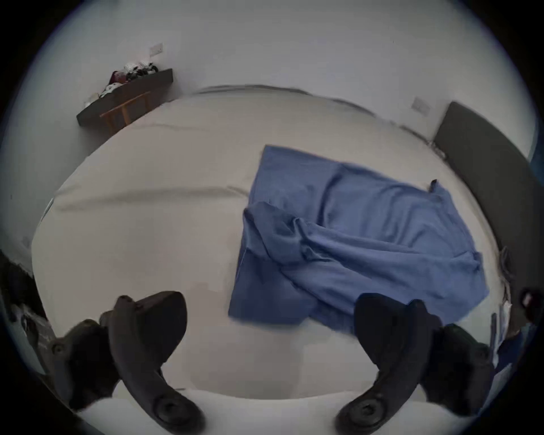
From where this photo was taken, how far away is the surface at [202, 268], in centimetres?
Roughly 16.1 centimetres from the viewpoint.

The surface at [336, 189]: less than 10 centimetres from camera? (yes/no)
No.

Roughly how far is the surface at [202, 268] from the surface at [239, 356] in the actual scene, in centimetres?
Around 10.0 centimetres.

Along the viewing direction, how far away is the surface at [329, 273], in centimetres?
Its depth is about 15.6 centimetres.

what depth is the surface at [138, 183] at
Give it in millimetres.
236 millimetres, roughly.

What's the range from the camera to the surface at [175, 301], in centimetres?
Maybe 7.1 centimetres.

